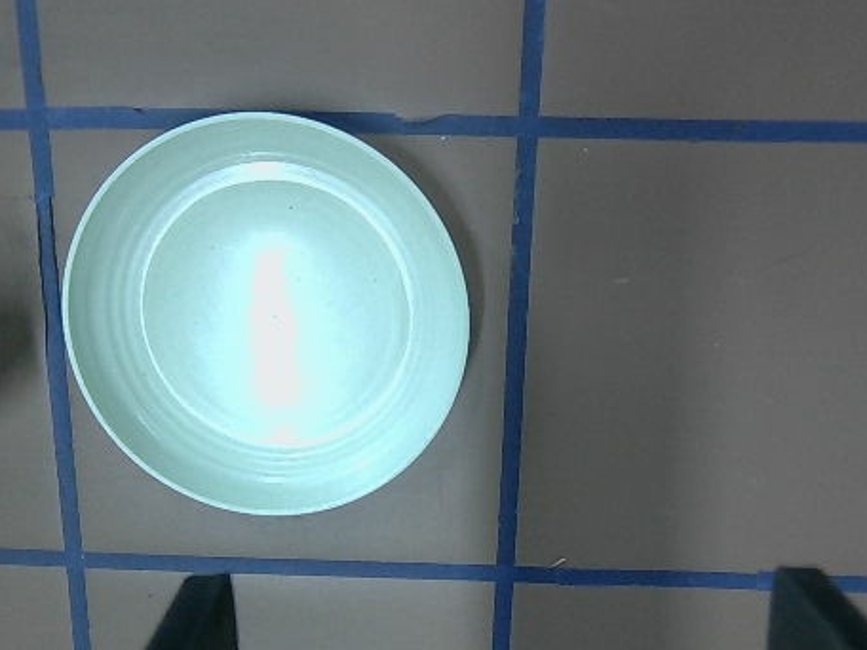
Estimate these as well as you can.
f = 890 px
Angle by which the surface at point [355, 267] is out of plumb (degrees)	88°
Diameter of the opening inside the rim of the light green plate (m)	0.183m
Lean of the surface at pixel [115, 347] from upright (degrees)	61°
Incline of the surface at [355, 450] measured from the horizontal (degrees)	24°
